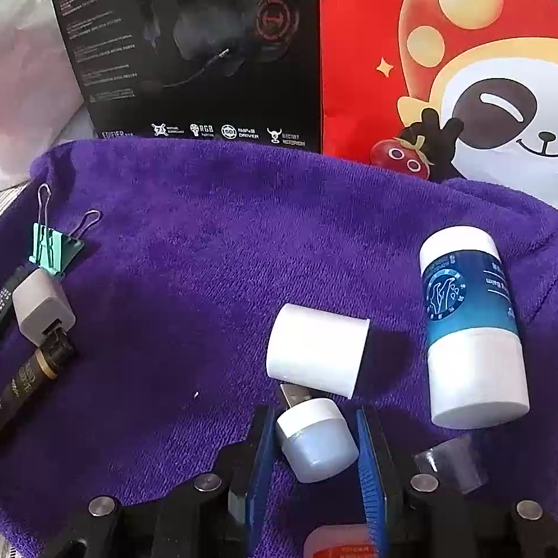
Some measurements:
For the white cap at column 313, row 347, the width is 1.2 in.
